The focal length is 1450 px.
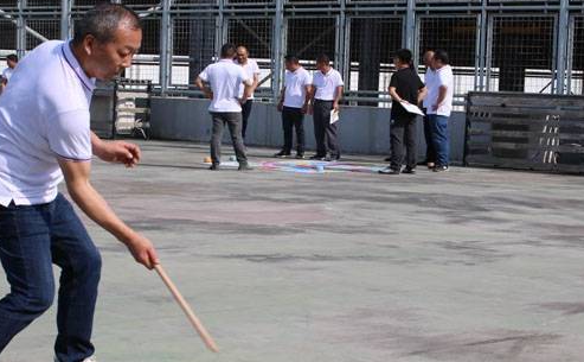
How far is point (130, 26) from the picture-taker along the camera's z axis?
578 cm

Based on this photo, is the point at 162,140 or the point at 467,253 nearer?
the point at 467,253

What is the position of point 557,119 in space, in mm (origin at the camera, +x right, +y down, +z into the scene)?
(4126, -956, 22585)

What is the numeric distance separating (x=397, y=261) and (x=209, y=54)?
63.5 feet

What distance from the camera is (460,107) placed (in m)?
26.2

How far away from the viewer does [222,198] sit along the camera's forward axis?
15.8 meters

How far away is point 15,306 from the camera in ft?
19.0

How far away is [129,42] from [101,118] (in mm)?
24929

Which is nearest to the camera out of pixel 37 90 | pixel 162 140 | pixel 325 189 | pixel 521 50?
pixel 37 90

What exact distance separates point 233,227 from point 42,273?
7.07 metres

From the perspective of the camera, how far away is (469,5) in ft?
82.6

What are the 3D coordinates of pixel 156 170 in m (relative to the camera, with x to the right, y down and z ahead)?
(-1.89, -0.15, 20.21)

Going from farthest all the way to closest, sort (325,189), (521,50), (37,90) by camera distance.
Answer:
(521,50), (325,189), (37,90)

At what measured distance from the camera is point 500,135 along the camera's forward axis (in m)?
23.4

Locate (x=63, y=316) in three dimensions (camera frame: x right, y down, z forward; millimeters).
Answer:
(-1001, 591, 6303)

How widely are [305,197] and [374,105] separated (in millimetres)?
11267

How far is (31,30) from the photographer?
32.7 meters

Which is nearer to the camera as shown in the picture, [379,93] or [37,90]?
[37,90]

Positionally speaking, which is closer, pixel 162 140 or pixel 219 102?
pixel 219 102

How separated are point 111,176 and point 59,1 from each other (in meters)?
14.8

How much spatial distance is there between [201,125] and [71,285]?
2346cm

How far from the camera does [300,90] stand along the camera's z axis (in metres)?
25.1

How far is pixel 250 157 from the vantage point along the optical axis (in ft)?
81.0
